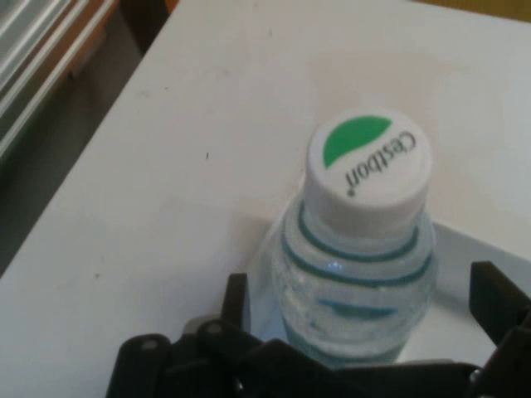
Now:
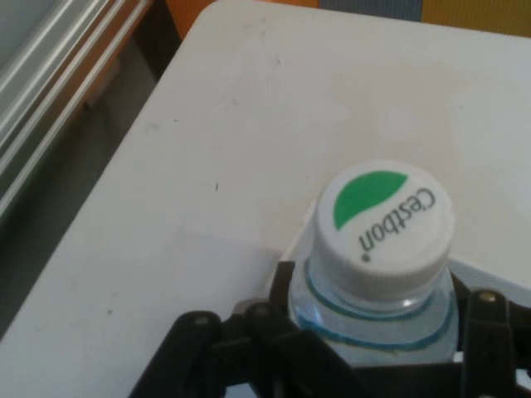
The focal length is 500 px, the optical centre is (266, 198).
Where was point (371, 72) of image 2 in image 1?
[362, 48]
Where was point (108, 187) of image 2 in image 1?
[96, 154]
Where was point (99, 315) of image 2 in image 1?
[87, 280]
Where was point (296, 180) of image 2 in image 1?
[286, 152]
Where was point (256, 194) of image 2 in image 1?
[246, 165]
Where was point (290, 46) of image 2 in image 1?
[282, 20]
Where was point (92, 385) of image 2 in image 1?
[79, 347]
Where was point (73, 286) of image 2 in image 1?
[60, 251]
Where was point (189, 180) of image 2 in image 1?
[179, 149]
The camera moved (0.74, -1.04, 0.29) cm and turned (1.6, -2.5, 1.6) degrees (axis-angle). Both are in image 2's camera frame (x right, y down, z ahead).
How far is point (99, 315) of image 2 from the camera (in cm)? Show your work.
Same point in image 1: (87, 280)
Lens distortion: small
Without the rotation = (87, 280) rotated by (-1.6, 2.5, -1.6) degrees = (113, 298)
Parallax in y = 298 − 315 = -17 px
Pixels from centre = 298 − 198 = 100 px
Depth = (focal length × move down − pixels from centre × move ahead) ÷ parallax = (500 × (-1.04) − 100 × 0.29) ÷ (-17) = (-520 − 29) ÷ (-17) = -549 ÷ (-17) = 32.3 cm
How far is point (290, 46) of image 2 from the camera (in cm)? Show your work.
Same point in image 1: (282, 20)
Lens distortion: small
Without the rotation = (282, 20) rotated by (-1.6, 2.5, -1.6) degrees = (299, 35)
Parallax in y = 35 − 46 = -11 px
Pixels from centre = 35 − 198 = -163 px
Depth = (focal length × move down − pixels from centre × move ahead) ÷ parallax = (500 × (-1.04) − (-163) × 0.29) ÷ (-11) = (-520 − (-47.27)) ÷ (-11) = -472.73 ÷ (-11) = 43.0 cm
